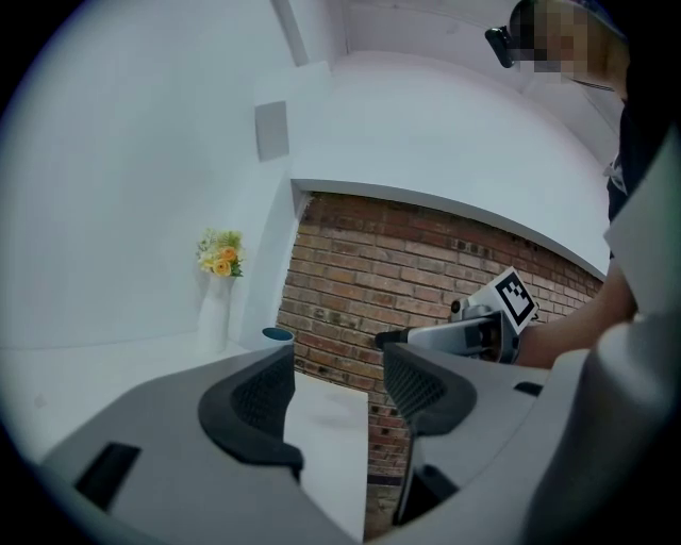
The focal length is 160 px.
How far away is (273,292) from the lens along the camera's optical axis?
2.070ft

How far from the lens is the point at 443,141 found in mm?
500

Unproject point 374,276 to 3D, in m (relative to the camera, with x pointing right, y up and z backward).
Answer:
(0.134, -0.018, -0.627)

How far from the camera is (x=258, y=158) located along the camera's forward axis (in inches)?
21.15

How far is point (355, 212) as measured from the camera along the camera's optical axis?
67.2cm

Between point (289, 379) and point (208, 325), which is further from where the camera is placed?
point (208, 325)

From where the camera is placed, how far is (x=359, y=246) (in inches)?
25.61

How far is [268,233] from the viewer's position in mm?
537

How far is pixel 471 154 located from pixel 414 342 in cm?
82.4

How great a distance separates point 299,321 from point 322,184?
0.567 meters

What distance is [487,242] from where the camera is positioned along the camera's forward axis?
57.1 centimetres

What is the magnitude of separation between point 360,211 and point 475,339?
643 millimetres

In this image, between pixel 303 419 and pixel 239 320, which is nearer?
pixel 303 419

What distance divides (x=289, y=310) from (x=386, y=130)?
0.874 m

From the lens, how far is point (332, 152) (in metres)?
0.560

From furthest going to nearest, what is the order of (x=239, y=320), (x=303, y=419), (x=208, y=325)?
1. (x=239, y=320)
2. (x=208, y=325)
3. (x=303, y=419)

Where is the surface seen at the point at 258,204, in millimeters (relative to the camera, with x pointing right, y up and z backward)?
(-297, 242, -522)
